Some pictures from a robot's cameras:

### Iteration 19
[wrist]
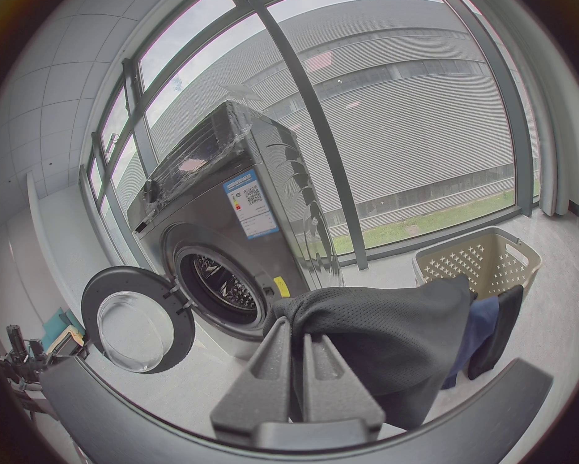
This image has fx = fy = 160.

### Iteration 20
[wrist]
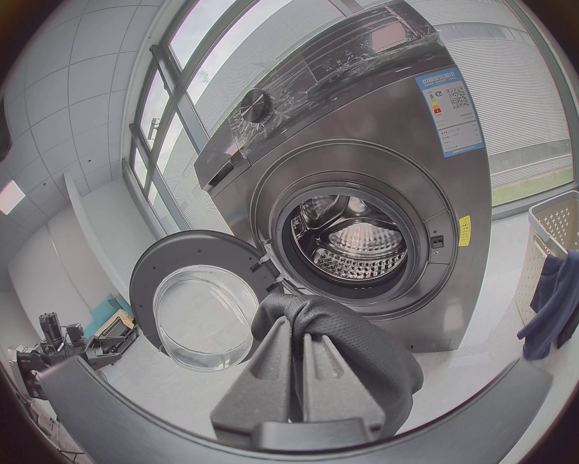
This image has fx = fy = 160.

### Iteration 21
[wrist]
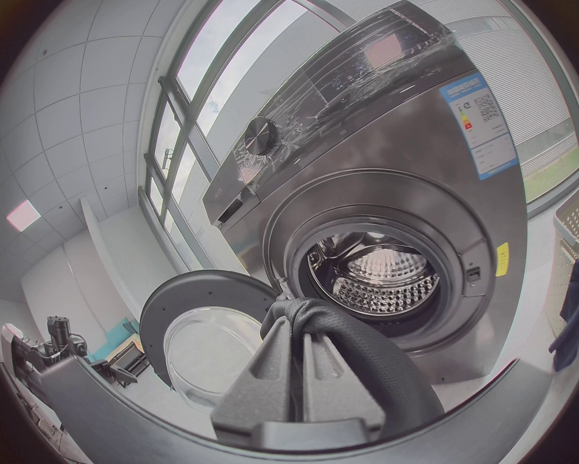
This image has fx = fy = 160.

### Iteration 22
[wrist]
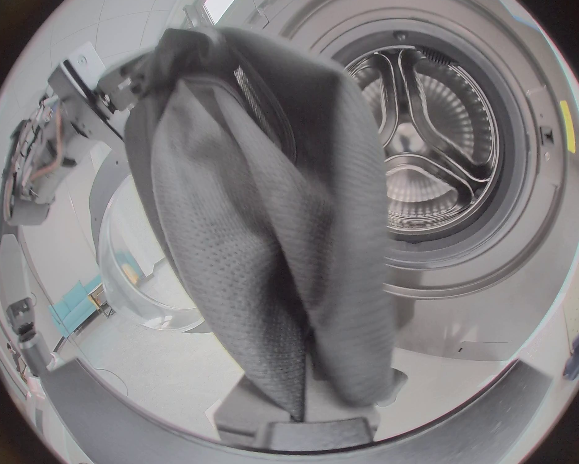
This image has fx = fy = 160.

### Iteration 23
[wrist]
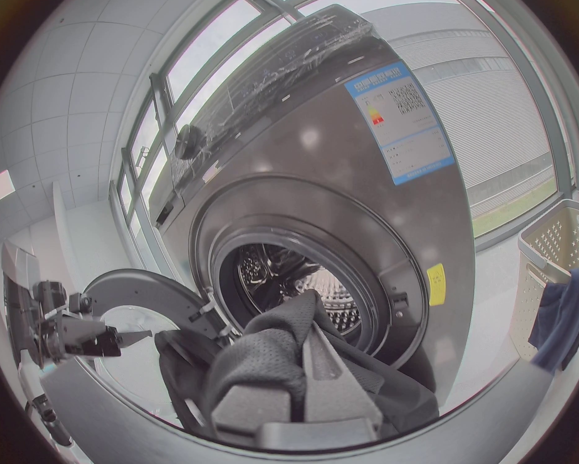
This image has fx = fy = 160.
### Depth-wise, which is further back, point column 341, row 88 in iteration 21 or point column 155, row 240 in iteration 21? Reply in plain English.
point column 155, row 240 in iteration 21

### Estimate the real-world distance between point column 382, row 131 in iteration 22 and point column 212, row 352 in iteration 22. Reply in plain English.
They're about 98.3 cm apart.

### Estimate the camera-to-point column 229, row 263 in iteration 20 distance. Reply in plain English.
I'd estimate 39.2 cm.

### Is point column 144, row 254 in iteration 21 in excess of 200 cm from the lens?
Yes

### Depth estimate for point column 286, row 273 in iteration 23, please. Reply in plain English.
Maybe 62.6 cm.

